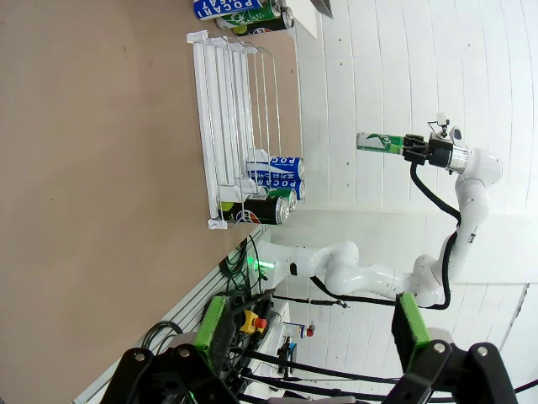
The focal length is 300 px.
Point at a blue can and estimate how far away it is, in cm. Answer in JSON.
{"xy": [284, 167], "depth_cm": 70.1}
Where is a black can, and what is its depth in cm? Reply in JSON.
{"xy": [264, 209], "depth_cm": 56.4}
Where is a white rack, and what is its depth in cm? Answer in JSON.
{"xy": [227, 62], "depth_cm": 60.5}
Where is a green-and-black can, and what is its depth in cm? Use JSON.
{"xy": [239, 18], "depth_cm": 53.9}
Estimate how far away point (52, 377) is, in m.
0.261
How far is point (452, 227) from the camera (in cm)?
179.5
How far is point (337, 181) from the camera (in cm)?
210.2
